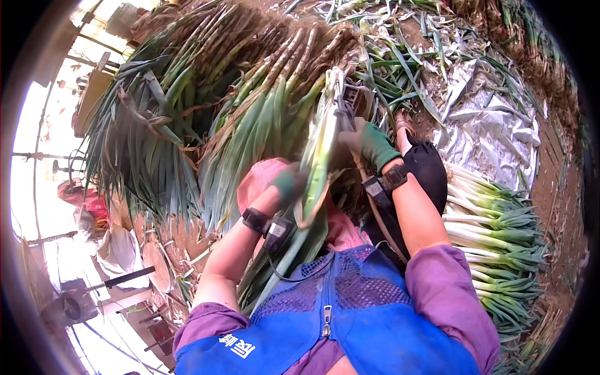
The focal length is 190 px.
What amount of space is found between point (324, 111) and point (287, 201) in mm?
286

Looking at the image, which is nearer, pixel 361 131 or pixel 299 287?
pixel 299 287

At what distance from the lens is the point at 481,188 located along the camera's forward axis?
0.609 meters

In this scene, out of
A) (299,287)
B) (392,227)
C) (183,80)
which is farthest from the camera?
(183,80)

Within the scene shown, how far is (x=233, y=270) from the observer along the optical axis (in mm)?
336

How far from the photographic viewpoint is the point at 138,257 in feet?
3.842

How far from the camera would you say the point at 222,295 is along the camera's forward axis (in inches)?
10.16

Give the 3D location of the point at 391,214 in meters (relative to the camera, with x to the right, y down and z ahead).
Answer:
(0.180, 0.046, 0.366)

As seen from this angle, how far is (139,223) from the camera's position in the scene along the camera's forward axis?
3.845ft

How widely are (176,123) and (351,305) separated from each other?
0.675 m

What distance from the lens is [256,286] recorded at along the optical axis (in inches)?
15.39

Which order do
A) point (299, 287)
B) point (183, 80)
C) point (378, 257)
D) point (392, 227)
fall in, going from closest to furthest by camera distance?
point (299, 287), point (378, 257), point (392, 227), point (183, 80)

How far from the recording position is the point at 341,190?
788mm

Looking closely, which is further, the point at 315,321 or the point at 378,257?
the point at 378,257

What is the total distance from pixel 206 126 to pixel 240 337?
66.4 cm

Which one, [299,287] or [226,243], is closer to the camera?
[299,287]

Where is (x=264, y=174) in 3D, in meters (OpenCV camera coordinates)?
(-0.102, -0.047, 0.493)

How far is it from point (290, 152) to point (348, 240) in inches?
12.47

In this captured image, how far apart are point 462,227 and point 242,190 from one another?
31.89 inches

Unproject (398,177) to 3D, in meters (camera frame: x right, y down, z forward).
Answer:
(0.174, -0.028, 0.325)

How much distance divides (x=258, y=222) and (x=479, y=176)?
39.07 inches

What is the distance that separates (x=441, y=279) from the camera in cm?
19.5

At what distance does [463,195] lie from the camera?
0.596m
